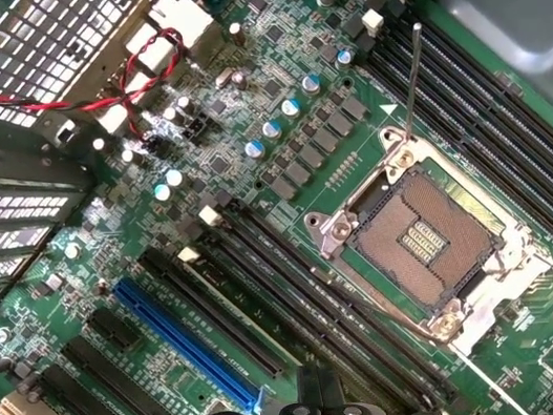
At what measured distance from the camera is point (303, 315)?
202 mm

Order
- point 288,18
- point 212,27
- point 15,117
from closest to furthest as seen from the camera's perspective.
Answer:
point 15,117
point 212,27
point 288,18

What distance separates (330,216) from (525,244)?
9.6cm

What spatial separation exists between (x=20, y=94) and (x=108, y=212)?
0.238 feet

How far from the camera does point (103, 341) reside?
214 millimetres

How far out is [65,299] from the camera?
21.5 cm

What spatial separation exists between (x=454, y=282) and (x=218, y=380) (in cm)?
12.6

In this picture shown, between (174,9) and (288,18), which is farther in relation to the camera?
(288,18)

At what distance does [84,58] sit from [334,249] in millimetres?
139

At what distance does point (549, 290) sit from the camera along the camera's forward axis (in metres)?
0.199

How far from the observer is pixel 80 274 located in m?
0.214

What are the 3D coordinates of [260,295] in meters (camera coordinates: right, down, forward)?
(-0.008, 0.044, 0.204)

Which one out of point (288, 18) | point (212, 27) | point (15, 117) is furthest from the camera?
point (288, 18)

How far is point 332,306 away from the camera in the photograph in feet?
0.678

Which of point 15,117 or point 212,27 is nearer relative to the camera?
point 15,117

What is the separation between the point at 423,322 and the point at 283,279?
73 mm

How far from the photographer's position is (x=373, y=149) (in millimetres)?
204

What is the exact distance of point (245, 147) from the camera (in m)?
0.208

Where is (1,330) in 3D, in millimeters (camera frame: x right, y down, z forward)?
(-143, 64, 214)

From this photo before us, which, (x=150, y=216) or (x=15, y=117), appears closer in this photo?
(x=15, y=117)

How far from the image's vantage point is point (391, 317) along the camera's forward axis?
0.203m

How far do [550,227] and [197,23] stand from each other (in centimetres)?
18.9

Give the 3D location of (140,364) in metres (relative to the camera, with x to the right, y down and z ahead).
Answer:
(-0.071, 0.082, 0.213)
